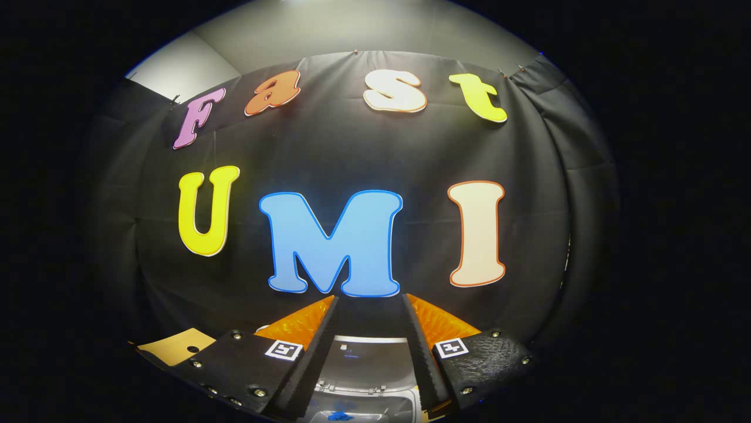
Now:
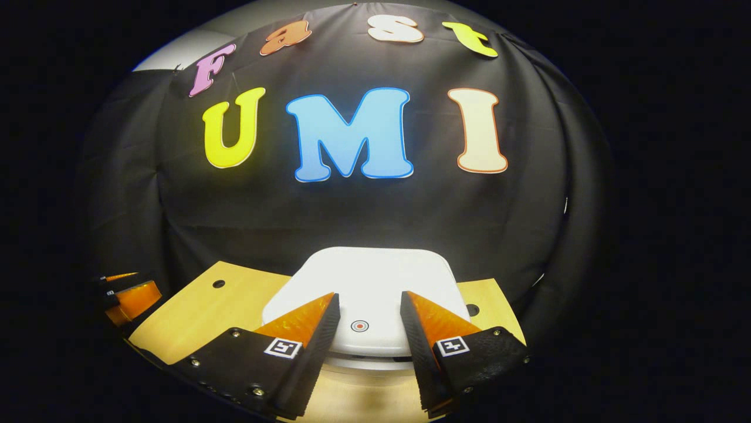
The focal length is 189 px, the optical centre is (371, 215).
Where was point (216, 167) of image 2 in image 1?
[188, 249]
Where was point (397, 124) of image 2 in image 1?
[385, 241]
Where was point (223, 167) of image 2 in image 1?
[195, 252]
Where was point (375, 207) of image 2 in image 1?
[355, 325]
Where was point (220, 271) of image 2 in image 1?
[196, 342]
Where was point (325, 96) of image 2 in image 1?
[304, 195]
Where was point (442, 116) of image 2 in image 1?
[438, 224]
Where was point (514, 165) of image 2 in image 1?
[512, 269]
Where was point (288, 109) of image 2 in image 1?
[262, 206]
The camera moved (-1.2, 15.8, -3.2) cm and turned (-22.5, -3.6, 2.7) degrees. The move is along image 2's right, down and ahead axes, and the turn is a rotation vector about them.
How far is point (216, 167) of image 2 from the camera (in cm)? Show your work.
In image 1: (188, 249)
Lens distortion: too large to triangulate
Estimated depth: about 45.0 cm
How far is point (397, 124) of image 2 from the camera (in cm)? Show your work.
In image 1: (385, 241)
Lens distortion: too large to triangulate
Estimated depth: about 43.0 cm
